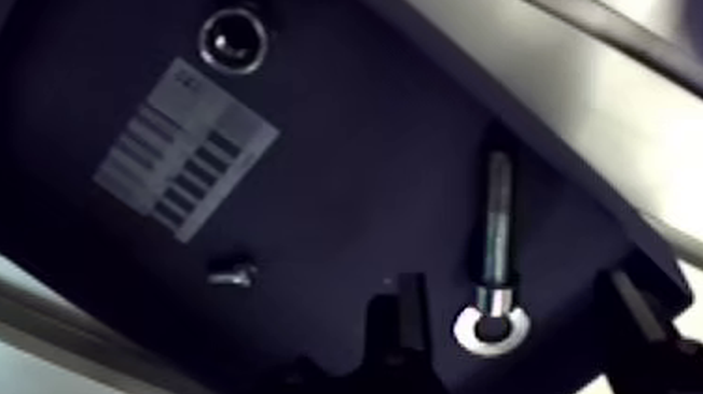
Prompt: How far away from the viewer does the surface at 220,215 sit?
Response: About 0.213 m.

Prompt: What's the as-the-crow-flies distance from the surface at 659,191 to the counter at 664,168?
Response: About 0.008 m.

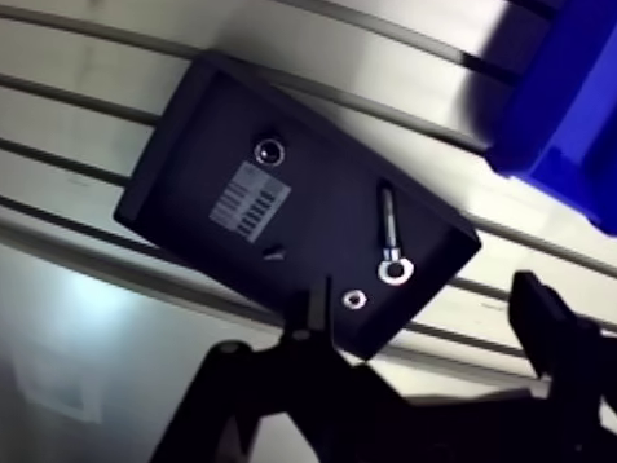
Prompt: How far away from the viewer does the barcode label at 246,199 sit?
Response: About 0.326 m.

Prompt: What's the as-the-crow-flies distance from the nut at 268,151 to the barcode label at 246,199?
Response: About 0.039 m.

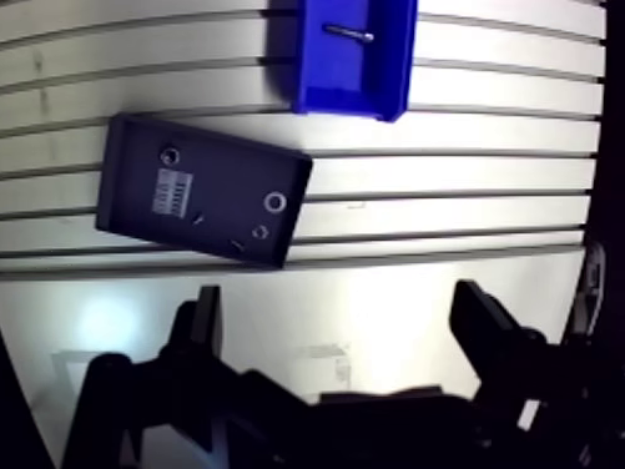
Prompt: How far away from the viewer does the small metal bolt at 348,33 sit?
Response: About 0.453 m.

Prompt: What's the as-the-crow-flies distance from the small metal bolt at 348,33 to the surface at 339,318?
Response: About 0.328 m.

